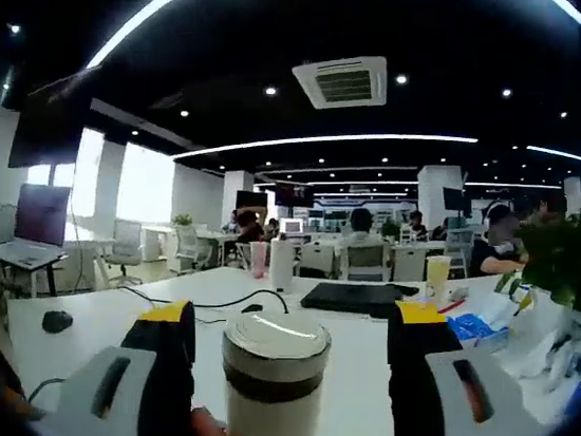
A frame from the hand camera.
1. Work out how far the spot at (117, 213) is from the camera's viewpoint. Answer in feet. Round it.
12ft
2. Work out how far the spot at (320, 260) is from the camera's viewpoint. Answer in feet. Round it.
9ft
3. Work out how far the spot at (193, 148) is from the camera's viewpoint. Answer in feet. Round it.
16ft
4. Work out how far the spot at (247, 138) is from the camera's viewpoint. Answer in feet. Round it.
15ft
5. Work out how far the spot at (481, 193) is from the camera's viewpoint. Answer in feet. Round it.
14ft
